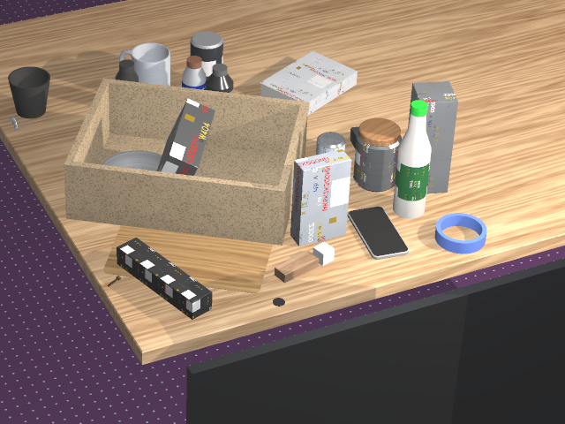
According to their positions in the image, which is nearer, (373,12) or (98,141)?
(98,141)

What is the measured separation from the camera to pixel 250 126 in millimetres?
3282

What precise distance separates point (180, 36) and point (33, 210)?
0.987 meters

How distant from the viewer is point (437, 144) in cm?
315.9

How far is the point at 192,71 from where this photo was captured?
335.7cm

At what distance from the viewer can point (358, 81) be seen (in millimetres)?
3541

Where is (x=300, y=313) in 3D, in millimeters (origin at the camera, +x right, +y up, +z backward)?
(31, -174, -2940)

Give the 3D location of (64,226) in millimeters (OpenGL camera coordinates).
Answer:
(-395, -26, -3095)

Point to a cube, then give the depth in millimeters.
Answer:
(324,253), 3017 millimeters

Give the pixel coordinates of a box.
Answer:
[187, 140]

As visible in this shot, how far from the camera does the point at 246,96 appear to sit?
3.252 m

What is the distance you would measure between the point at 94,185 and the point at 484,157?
0.782 meters

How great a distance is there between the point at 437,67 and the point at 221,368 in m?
1.217

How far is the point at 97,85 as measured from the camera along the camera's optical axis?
348.9 cm

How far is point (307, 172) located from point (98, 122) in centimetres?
47.3

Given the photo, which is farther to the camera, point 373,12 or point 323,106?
point 373,12

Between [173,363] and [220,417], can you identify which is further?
[173,363]

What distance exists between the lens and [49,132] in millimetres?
3342

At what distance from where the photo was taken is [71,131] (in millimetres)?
3348
